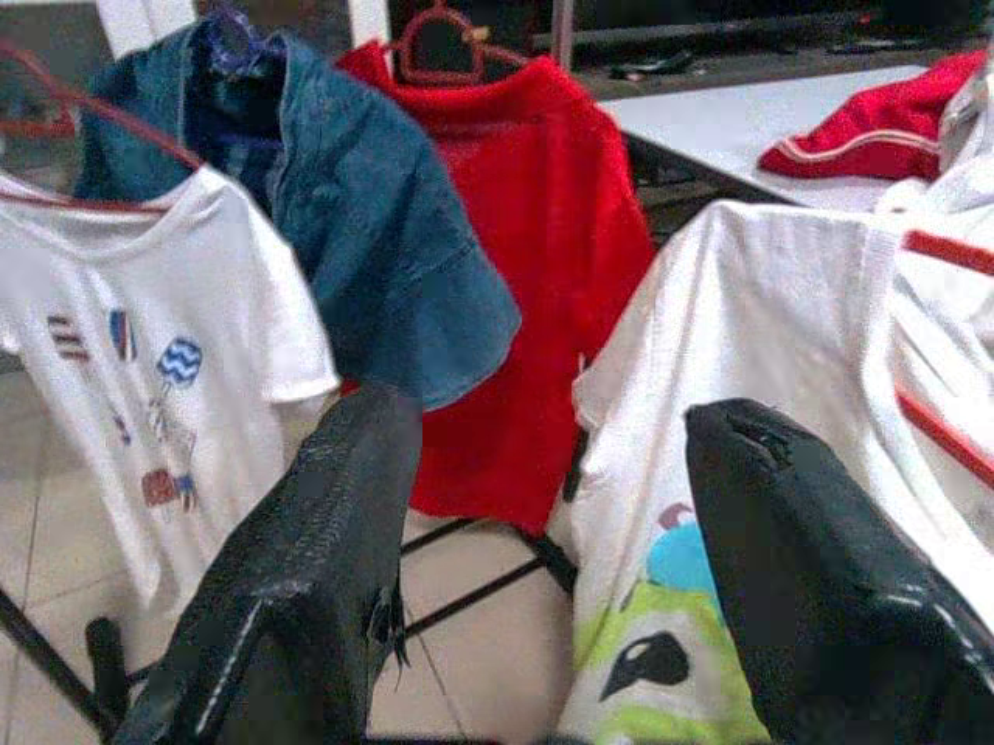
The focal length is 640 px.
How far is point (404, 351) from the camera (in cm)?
56.1
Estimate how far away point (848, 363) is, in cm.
28.6
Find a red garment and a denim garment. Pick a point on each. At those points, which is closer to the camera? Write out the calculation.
Red garment: at (536, 159), depth ≈ 57.0 cm
Denim garment: at (350, 179), depth ≈ 47.4 cm
Compare the depths: 47.4 < 57.0
Closer to the camera: denim garment
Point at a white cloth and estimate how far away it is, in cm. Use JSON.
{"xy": [163, 332], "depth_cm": 50.3}
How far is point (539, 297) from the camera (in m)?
0.639
